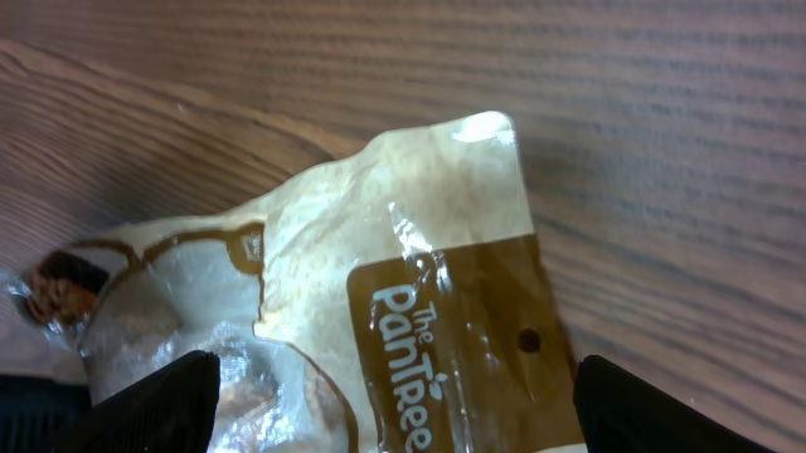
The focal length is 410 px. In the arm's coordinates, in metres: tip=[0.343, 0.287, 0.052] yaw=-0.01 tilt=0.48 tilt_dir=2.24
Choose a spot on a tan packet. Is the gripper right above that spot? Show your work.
Tan packet: at (421, 320)
Where the gripper would land: (441, 319)
Gap right in the picture ~ -0.007 m
Gap up in the picture ~ -0.001 m
Picture right, in the arm's axes = (cos(yaw), sin(yaw)) = (cos(-0.01), sin(-0.01)) = (1.000, -0.010)
Picture up, in the arm's axes = (-sin(yaw), cos(yaw)) = (0.010, 1.000)
Move = gap right * picture right + gap up * picture up = -0.007 * (1.000, -0.010) + (-0.001) * (0.010, 1.000) = (-0.007, -0.001) m
Target = tip + move = (0.343, 0.287) + (-0.007, -0.001) = (0.336, 0.286) m
Distance to move = sqrt((-0.007)**2 + (-0.001)**2) = 0.007 m
Lined up (within 0.02 m)? 0.007 < 0.02, so yes
